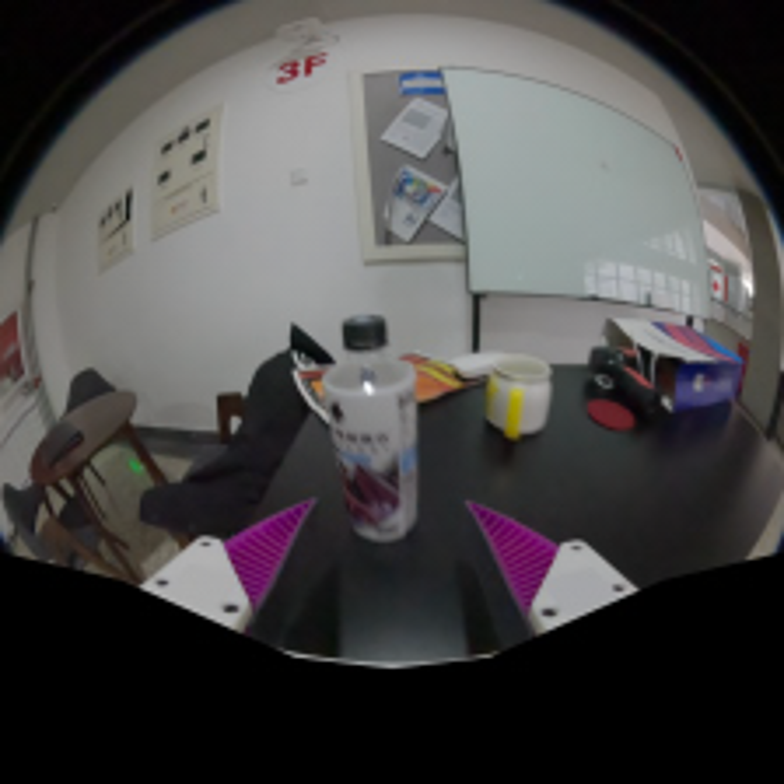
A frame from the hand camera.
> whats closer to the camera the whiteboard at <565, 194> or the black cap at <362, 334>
the black cap
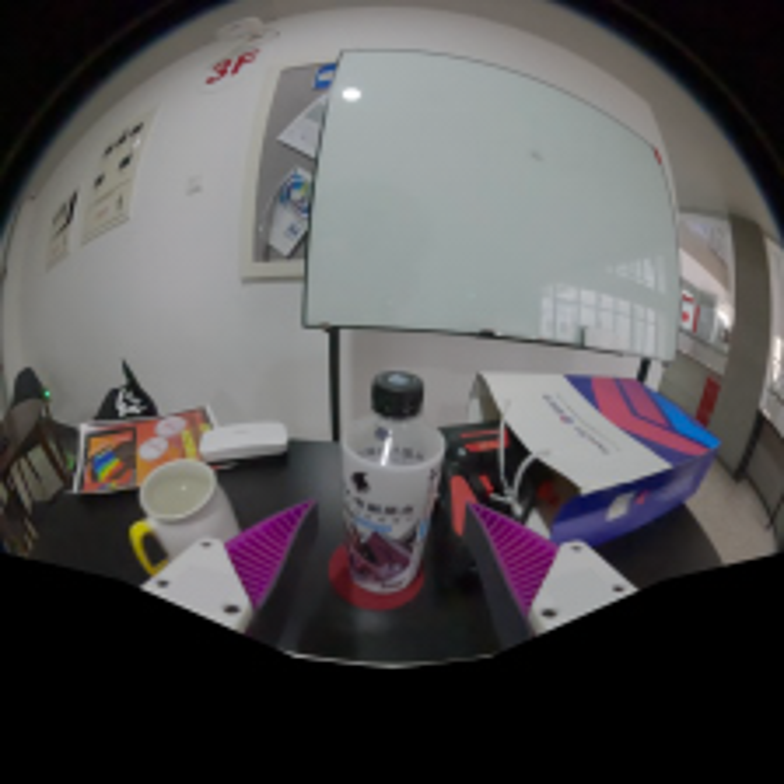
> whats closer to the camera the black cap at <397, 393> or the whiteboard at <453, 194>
the black cap
